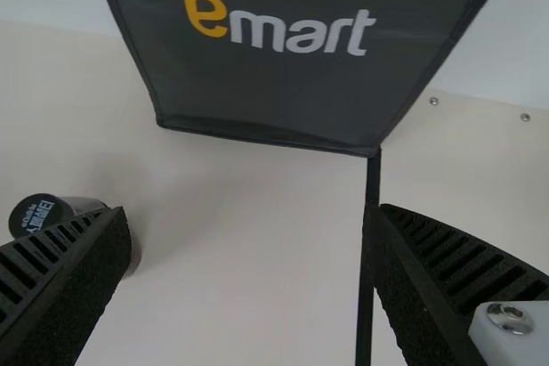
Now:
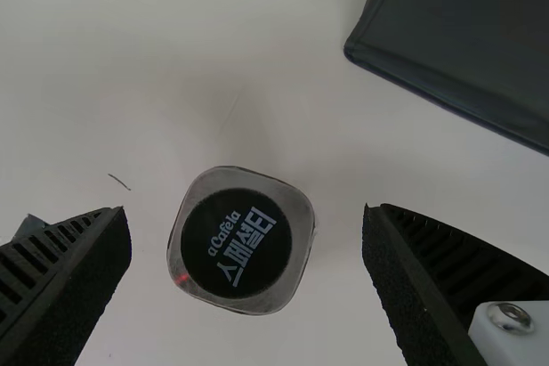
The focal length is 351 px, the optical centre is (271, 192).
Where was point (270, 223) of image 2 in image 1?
[51, 204]
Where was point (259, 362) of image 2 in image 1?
[139, 340]
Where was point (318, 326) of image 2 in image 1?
[176, 302]
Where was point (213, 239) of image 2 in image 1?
[23, 218]
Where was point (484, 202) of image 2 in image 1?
[272, 189]
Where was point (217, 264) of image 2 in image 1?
[26, 228]
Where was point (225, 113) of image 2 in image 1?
[86, 182]
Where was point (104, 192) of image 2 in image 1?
hidden
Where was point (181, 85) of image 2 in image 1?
[52, 172]
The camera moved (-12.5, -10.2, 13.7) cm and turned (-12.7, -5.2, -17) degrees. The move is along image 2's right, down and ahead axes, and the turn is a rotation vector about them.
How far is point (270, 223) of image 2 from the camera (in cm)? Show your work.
Match in image 1: (51, 204)
Lens distortion: small
With the camera's turn undone = (51, 204) rotated by (12.7, 5.2, 17) degrees = (103, 68)
Parallax in x = 103 − 270 = -167 px
Pixels from centre = 103 − 271 = -168 px
Depth = (focal length × move right − pixels from centre × move ahead) / parallax = (351 × (-12.5) − (-168) × 13.7) / (-167) = (-4387.5 − (-2301.6)) / (-167) = -2085.9 / (-167) = 12.5 cm
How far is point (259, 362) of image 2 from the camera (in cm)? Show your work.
Match in image 1: (139, 340)
Lens distortion: small
With the camera's turn undone = (139, 340) rotated by (12.7, 5.2, 17) degrees = (157, 217)
Parallax in y = 217 − 362 = -145 px
Pixels from centre = 217 − 192 = 25 px
Depth = (focal length × move down − pixels from centre × move ahead) / parallax = (351 × (-10.2) − 25 × 13.7) / (-145) = (-3580.2 − 342.5) / (-145) = -3922.7 / (-145) = 27.1 cm
